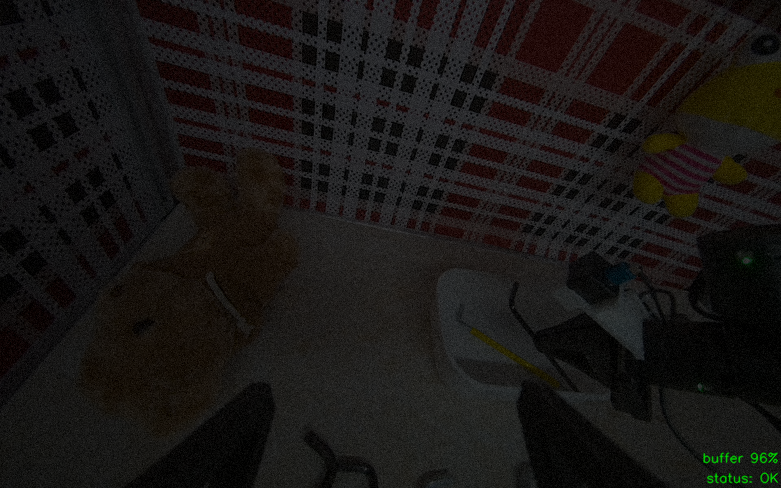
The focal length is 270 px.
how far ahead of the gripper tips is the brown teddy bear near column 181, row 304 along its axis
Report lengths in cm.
Along where the gripper points, the separation between its tips and the brown teddy bear near column 181, row 304 is 13.7cm.
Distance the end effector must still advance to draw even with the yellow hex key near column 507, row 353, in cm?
Depth-wise, along the approach, the yellow hex key near column 507, row 353 lies in front of the fingers by 23.5cm.
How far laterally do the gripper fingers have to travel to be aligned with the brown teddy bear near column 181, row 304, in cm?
The left-right offset of the brown teddy bear near column 181, row 304 with respect to the end effector is 19.5cm left.
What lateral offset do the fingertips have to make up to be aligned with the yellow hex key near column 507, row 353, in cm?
Lining my fingers up with the yellow hex key near column 507, row 353 takes a sideways move of 17.1cm right.
